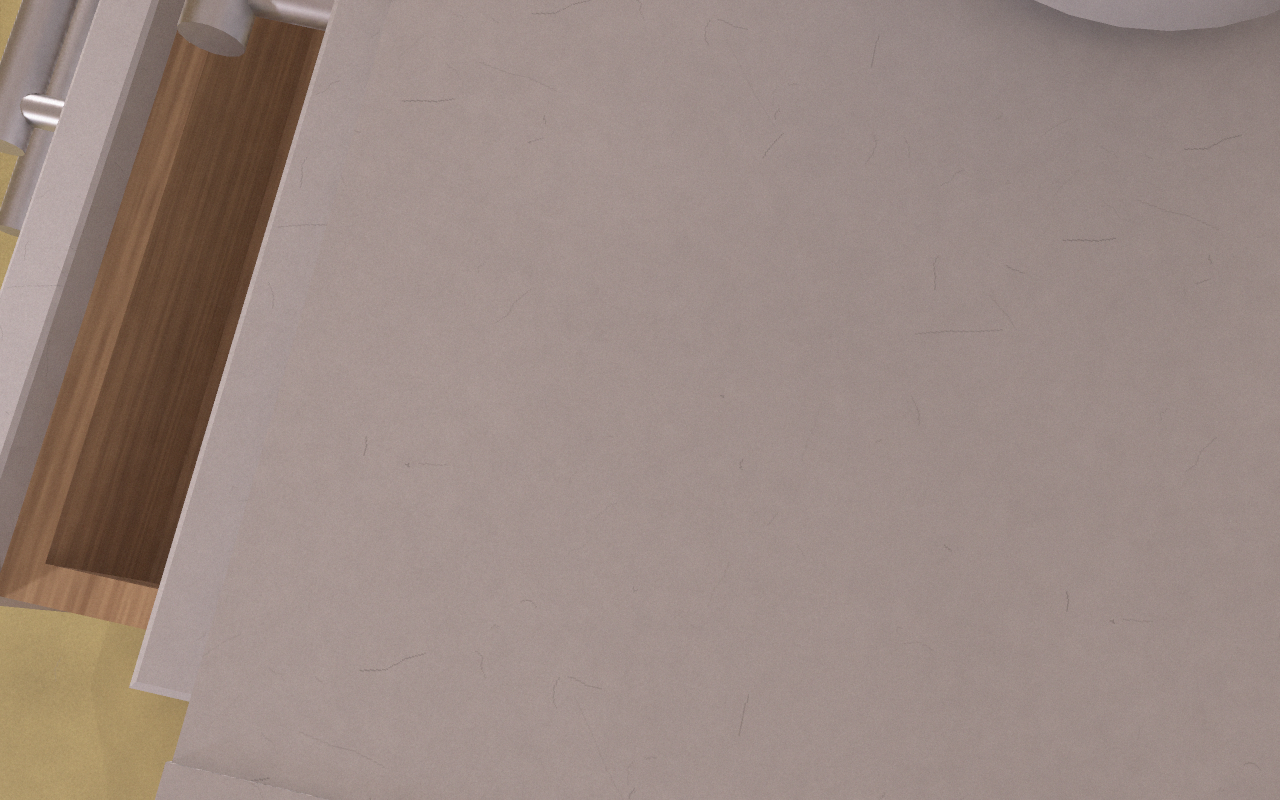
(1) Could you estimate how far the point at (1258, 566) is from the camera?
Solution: 14.2 cm.
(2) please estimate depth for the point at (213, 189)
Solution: 28.8 cm.
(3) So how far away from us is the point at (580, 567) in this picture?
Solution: 14.2 cm.
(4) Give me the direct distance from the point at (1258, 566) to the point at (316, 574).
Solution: 10.7 cm.
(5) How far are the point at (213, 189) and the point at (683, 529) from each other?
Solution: 18.9 cm.
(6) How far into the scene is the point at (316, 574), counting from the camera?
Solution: 14.1 cm.
